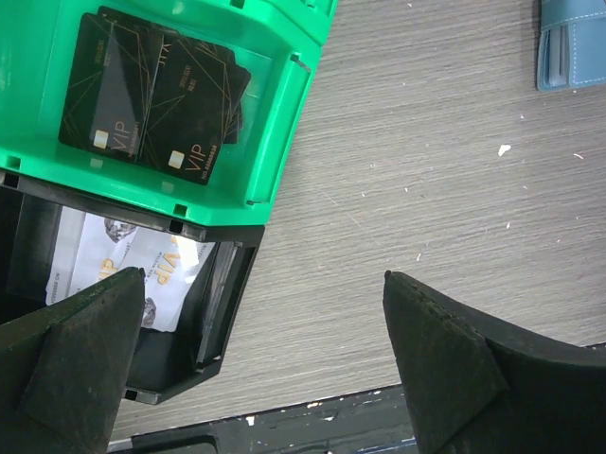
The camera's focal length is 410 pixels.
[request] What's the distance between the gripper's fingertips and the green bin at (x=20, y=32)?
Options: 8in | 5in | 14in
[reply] 8in
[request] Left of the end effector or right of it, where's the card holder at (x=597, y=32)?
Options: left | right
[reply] right
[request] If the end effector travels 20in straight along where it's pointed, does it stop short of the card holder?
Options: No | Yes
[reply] No
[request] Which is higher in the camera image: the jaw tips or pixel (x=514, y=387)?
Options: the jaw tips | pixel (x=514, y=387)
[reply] the jaw tips
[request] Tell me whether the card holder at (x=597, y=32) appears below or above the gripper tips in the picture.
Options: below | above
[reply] above
